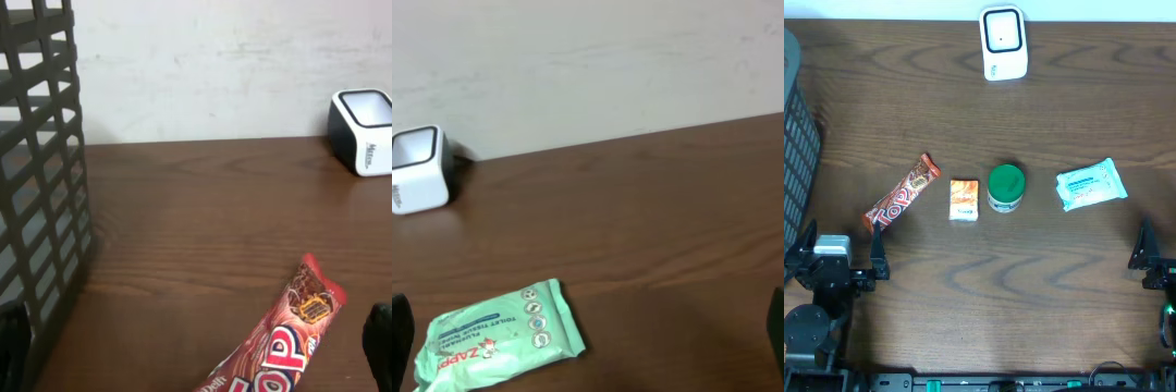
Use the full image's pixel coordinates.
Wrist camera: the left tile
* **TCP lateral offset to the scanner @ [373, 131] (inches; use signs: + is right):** 9
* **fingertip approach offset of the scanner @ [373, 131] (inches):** 15
